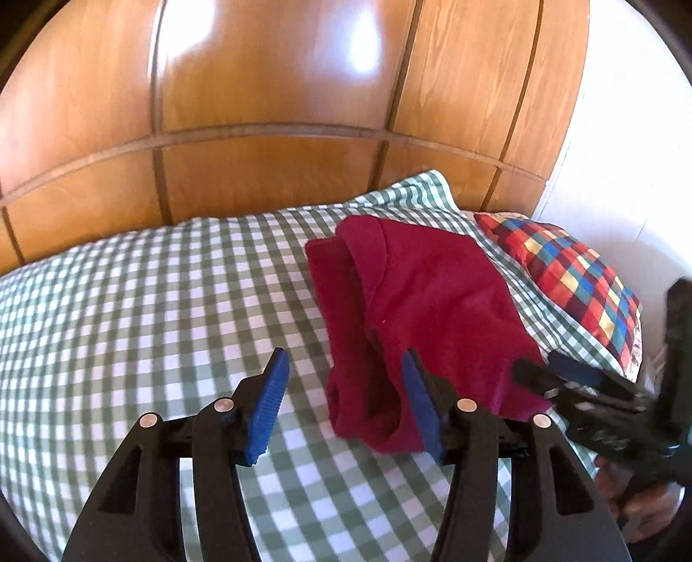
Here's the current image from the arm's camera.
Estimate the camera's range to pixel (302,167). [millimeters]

Approximately 434 mm.

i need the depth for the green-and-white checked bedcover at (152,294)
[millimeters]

It's roughly 249 mm from the lens.

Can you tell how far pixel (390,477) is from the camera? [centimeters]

Looks like 16.3 cm.

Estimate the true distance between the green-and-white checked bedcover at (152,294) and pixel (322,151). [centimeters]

35.8 cm or so.

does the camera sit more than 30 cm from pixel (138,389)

No

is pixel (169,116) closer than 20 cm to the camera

No

